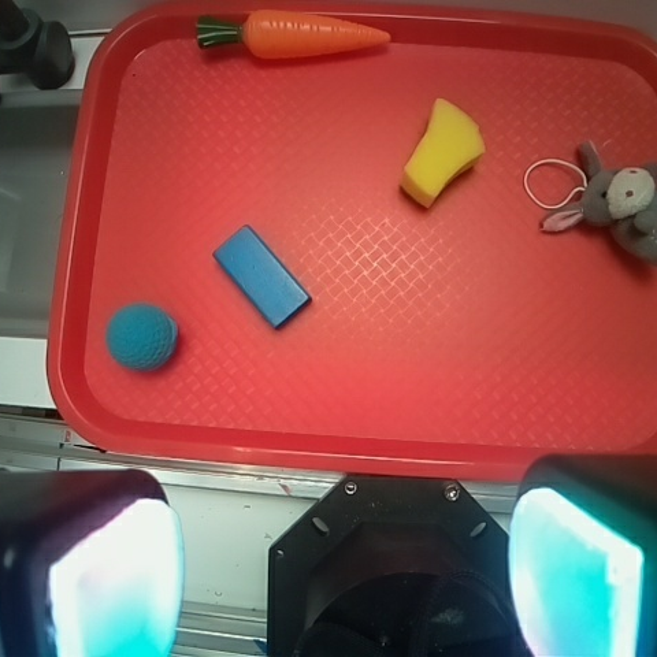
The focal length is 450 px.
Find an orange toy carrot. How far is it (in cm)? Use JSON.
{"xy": [296, 36], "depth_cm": 29.3}
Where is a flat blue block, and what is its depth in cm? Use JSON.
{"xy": [262, 275], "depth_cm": 28.0}
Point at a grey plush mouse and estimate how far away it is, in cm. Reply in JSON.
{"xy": [626, 207], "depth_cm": 25.9}
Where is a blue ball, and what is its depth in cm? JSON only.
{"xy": [140, 337], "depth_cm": 25.9}
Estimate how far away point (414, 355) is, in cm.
28.9
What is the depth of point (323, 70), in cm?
30.9
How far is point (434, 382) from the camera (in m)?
0.287
